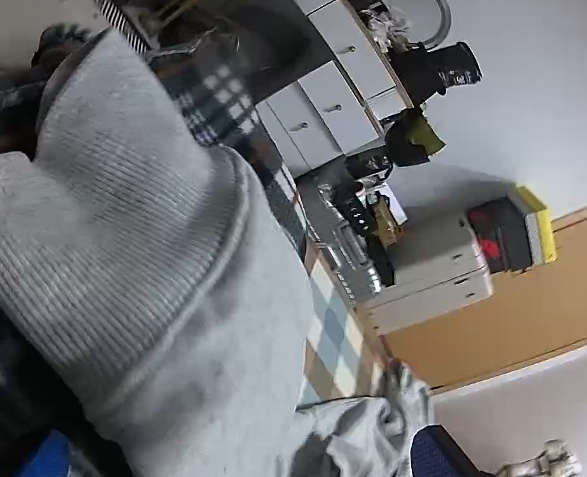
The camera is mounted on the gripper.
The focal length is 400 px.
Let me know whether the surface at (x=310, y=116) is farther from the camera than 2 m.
no
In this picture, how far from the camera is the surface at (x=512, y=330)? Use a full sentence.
The image puts the surface at (x=512, y=330) at a depth of 2.0 m.
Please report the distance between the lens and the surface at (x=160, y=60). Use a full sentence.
The surface at (x=160, y=60) appears at a camera distance of 0.2 m.
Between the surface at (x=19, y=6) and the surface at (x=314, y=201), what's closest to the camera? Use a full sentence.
In this photo, of the surface at (x=19, y=6) and the surface at (x=314, y=201), the one closer to the camera is the surface at (x=19, y=6).
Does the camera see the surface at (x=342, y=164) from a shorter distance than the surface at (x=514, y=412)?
yes
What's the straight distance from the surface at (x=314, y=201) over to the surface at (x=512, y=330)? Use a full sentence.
The estimated distance from the surface at (x=512, y=330) to the surface at (x=314, y=201) is 1.4 m.
